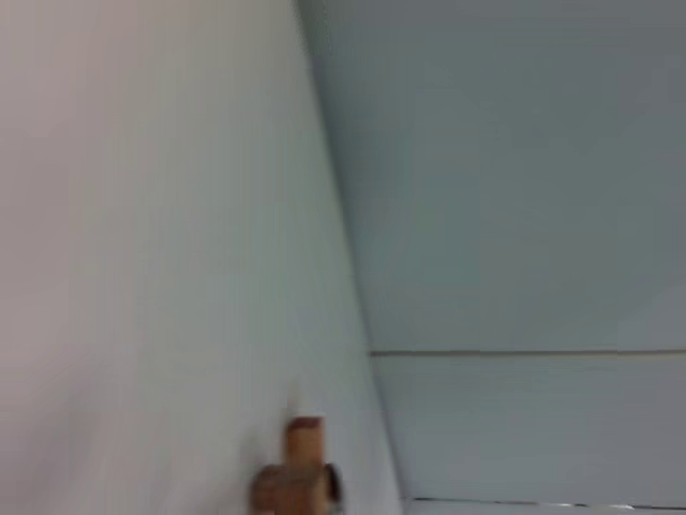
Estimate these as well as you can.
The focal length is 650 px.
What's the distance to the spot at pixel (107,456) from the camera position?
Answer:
0.183m
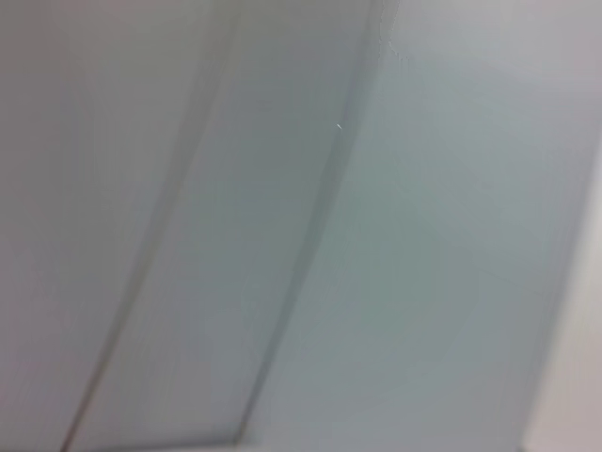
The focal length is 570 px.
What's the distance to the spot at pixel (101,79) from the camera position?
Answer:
0.475m
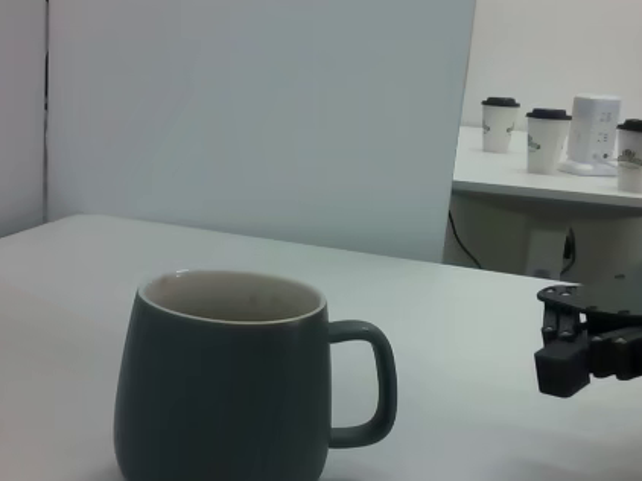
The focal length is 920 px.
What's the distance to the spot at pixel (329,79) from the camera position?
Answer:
0.828m
